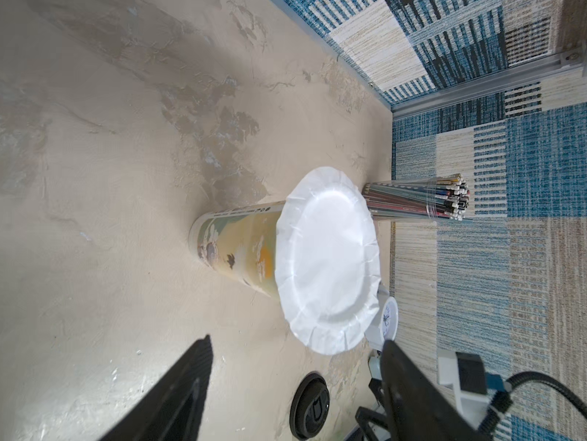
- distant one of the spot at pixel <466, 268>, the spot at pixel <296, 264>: The spot at pixel <466, 268>.
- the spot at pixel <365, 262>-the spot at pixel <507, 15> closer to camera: The spot at pixel <365, 262>.
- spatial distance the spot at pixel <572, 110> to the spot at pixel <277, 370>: 72.6 centimetres.
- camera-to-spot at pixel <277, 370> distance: 36.5 centimetres.
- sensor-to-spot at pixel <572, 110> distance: 48.4 centimetres.
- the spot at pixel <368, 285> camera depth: 18.4 centimetres.
